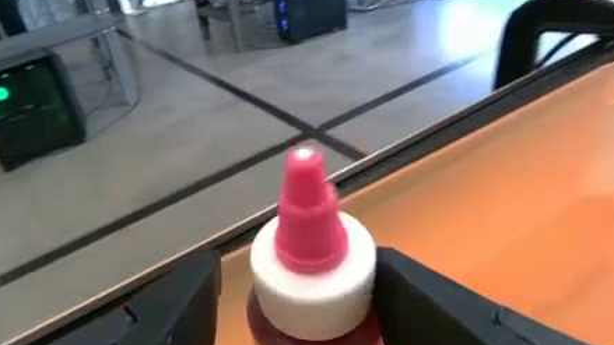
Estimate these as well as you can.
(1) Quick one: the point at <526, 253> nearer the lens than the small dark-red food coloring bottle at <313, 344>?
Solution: no
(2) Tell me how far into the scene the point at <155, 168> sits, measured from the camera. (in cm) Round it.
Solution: 198 cm
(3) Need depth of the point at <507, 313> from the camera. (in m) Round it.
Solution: 0.07 m
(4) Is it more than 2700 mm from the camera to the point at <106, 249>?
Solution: no
